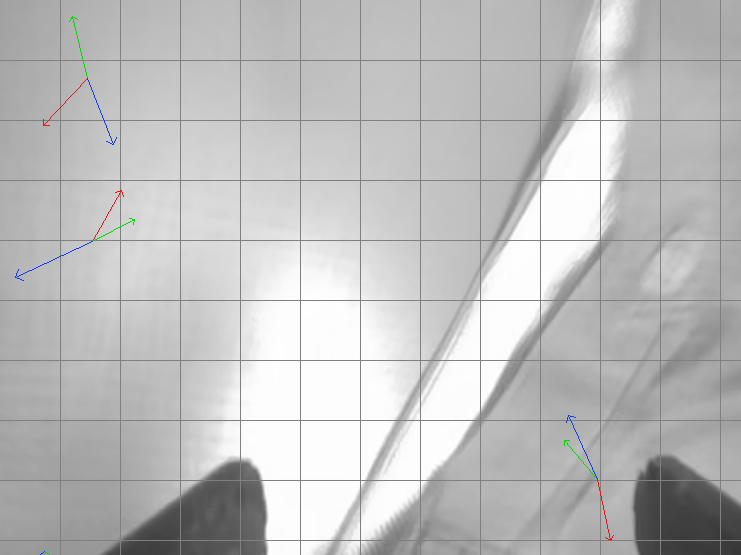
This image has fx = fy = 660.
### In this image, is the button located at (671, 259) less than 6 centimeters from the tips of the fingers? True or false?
false

